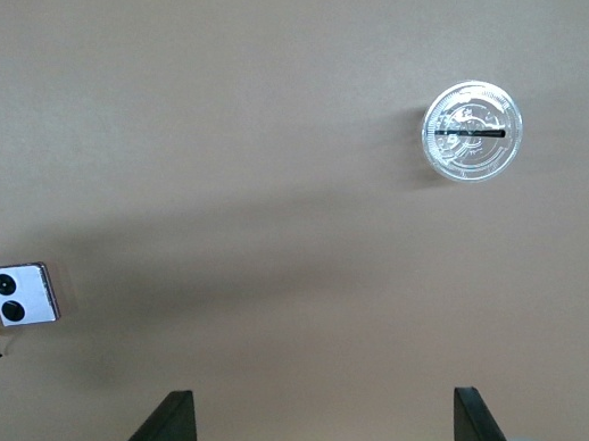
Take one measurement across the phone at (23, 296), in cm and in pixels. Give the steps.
Real size ≈ 8.8 cm
Edges: (15, 265), (30, 324)
Size in the image = sqrt((30 - 15)^2 + (324 - 265)^2) = 61 px
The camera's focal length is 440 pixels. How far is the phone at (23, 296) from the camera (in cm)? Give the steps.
Depth = focal length * real size / size in the image = 440 * 8.8 / 61 = 63.5 cm
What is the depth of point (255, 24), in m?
0.538
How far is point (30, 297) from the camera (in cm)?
60.6
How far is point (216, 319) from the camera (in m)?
0.632
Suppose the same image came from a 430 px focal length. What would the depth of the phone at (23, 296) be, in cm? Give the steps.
Depth = focal length * real size / size in the image = 430 * 8.8 / 61 = 62.0 cm
